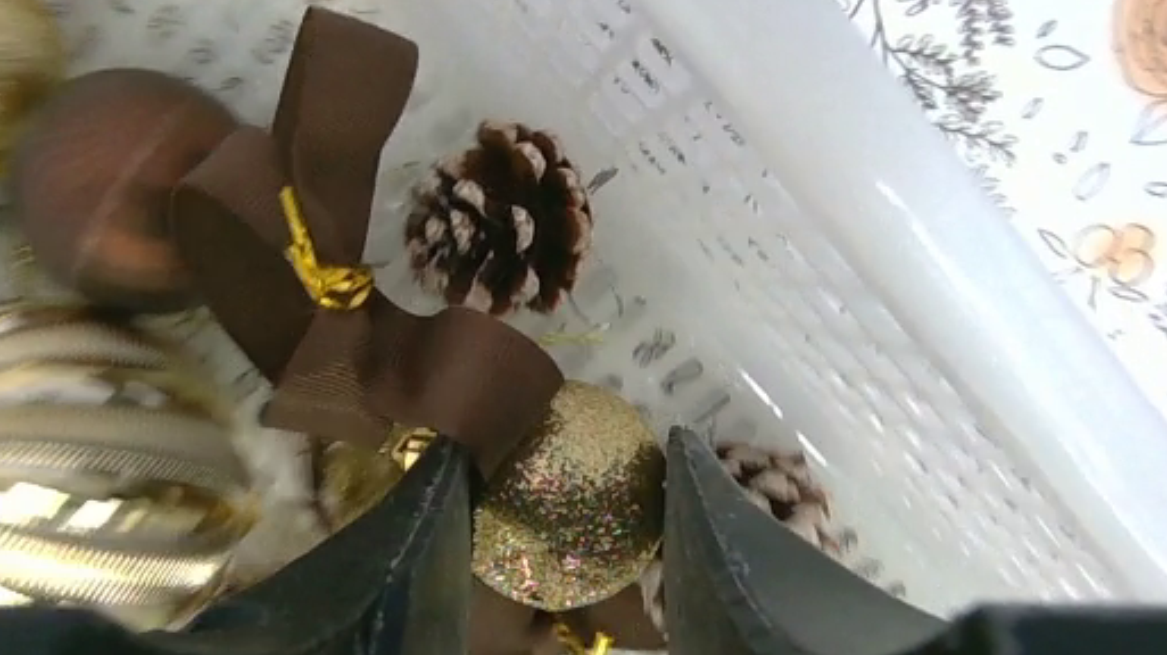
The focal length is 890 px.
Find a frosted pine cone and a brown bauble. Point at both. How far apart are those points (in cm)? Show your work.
Frosted pine cone: pixel (499, 228), depth: about 15.8 cm
Brown bauble: pixel (103, 151), depth: about 15.4 cm
Difference across the image: about 7.0 cm
Depth difference = 15.8 - 15.4 = 0.4 cm
Distance = sqrt(difference across the image^2 + depth difference^2) = sqrt(7.0^2 + 0.4^2) = 7.0 cm
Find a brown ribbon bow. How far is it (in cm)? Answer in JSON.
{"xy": [356, 365], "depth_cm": 15.0}
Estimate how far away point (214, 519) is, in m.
0.171
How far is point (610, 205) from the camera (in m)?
0.190
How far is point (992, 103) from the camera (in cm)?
18.9
